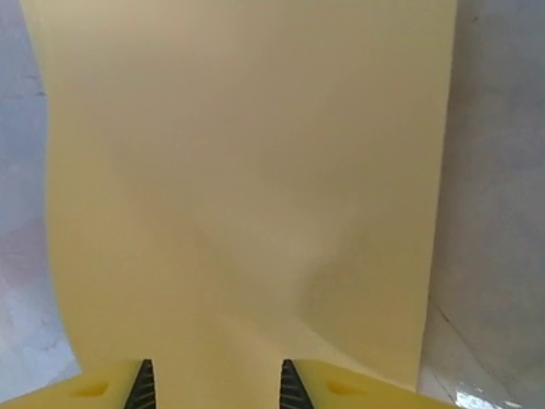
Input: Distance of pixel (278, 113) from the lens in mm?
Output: 87 millimetres
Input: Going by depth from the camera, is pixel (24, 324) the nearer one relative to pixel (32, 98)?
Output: no
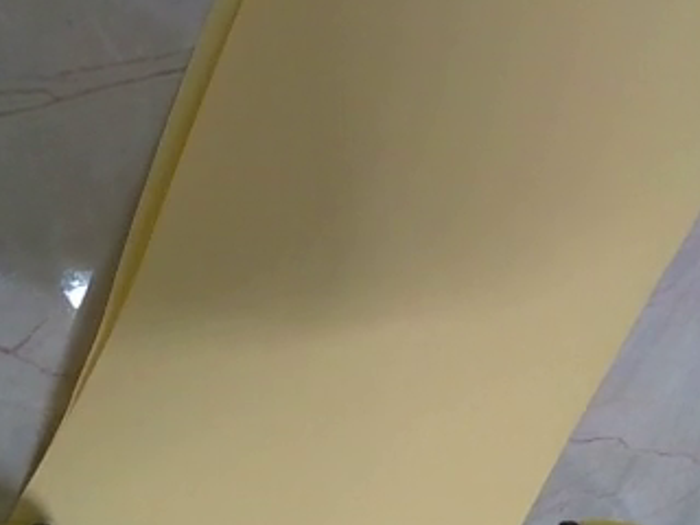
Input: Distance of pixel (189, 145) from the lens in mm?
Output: 77 millimetres
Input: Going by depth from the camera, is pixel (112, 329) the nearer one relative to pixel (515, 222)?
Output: yes
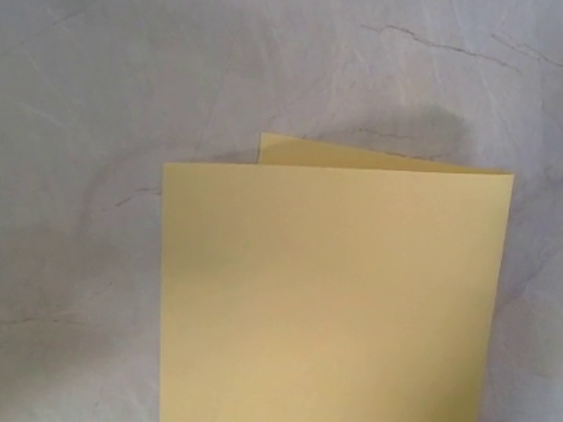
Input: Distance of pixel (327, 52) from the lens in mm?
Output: 132 millimetres
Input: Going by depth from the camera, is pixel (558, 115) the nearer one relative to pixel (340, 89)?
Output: no
